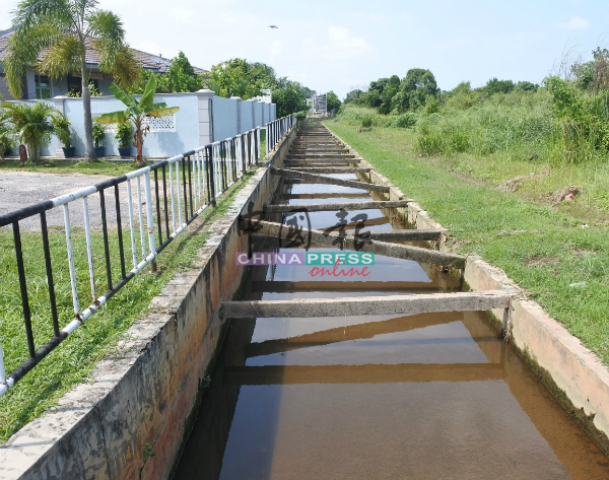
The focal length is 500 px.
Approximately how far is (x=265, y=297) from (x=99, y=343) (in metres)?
3.21

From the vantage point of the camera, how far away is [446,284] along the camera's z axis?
19.7ft

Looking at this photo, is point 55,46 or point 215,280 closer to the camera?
point 215,280

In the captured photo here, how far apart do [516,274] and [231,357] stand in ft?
8.99

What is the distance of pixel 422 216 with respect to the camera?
7.38 meters

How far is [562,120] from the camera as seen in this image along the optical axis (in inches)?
406

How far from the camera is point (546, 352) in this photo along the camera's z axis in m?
3.79

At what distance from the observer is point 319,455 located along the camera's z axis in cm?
317

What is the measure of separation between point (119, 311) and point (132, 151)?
12.1 m

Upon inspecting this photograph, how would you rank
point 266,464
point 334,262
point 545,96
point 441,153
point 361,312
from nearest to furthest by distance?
point 266,464, point 361,312, point 334,262, point 545,96, point 441,153

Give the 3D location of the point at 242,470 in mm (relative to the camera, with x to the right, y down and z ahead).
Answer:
(-388, 1433, 3123)

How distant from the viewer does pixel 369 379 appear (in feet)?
13.4

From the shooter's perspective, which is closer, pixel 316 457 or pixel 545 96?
pixel 316 457

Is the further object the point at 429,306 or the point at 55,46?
the point at 55,46

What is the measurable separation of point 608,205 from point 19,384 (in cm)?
753

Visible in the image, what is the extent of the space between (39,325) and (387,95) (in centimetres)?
5045

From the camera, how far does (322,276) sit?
21.0ft

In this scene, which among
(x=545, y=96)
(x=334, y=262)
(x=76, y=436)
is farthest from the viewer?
(x=545, y=96)

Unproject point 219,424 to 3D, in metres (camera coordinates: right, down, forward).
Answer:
(-0.61, 1.33, 3.62)

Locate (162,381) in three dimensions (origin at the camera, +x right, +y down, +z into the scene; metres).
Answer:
(-0.84, 0.83, 2.97)

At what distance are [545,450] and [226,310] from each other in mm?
2668

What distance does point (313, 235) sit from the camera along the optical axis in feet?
20.6

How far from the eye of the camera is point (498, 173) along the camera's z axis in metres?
10.8
